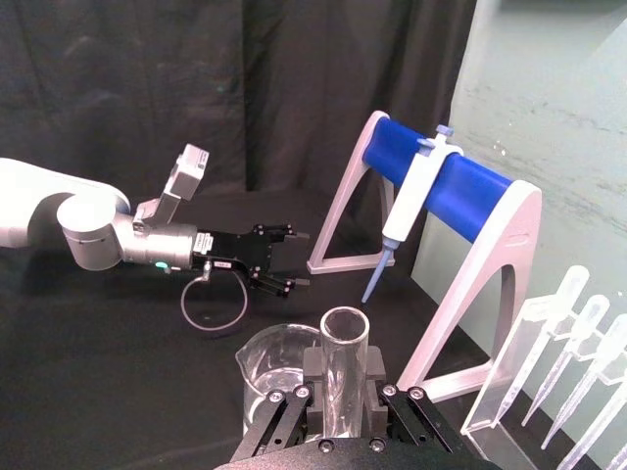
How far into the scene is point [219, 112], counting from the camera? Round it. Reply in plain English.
The camera is separated from point [219, 112] by 80 cm.
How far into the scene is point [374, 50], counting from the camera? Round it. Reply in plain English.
The camera is separated from point [374, 50] by 83 cm.
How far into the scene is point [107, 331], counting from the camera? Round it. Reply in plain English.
The camera is separated from point [107, 331] by 50 cm.
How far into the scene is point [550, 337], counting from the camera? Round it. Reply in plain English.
The camera is separated from point [550, 337] by 32 cm.
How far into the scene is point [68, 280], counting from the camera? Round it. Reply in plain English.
The camera is separated from point [68, 280] by 57 cm.
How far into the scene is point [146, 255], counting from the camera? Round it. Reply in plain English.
The camera is separated from point [146, 255] by 46 cm.
